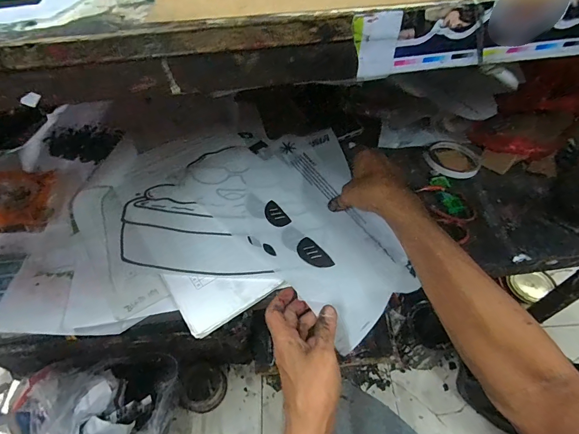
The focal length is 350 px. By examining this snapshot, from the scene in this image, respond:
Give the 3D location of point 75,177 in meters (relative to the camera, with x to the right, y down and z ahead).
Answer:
(-0.343, -0.064, 0.564)

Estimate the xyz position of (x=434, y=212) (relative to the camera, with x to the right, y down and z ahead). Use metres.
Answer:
(0.208, -0.006, 0.503)

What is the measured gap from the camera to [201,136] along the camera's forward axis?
2.021 feet

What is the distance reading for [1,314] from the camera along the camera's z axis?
432mm

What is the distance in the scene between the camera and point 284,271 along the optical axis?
450 millimetres

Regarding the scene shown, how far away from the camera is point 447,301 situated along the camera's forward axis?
1.237 ft

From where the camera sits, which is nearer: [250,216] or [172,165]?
[250,216]

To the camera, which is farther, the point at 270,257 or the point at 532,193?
the point at 532,193

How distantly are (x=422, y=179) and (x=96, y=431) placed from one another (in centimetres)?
68.6

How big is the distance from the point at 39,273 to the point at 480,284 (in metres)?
0.537

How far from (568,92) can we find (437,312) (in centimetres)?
38.5

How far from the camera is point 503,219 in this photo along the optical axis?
50.3cm

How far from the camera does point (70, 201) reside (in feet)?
1.747

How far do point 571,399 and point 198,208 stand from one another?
0.465m

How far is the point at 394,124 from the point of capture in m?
0.631

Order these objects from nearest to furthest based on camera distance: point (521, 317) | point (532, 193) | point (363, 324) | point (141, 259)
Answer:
point (521, 317) → point (363, 324) → point (141, 259) → point (532, 193)

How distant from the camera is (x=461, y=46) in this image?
0.222 metres

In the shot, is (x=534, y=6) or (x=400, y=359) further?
(x=400, y=359)

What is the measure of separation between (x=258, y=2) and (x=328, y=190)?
0.349 metres

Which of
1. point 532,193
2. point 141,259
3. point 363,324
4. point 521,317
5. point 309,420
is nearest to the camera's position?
point 309,420

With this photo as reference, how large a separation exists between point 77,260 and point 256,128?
353mm

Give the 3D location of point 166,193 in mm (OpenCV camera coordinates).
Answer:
(-187, -35, 534)

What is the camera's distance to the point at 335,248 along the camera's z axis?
1.552ft
